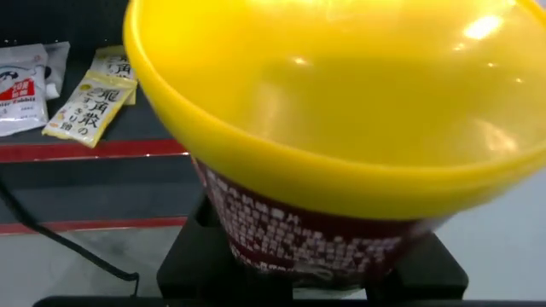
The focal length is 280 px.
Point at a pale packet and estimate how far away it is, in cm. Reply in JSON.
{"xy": [78, 123], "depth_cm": 60.9}
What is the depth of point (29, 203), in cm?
94.8
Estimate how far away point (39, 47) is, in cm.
67.1
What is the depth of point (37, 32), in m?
0.714
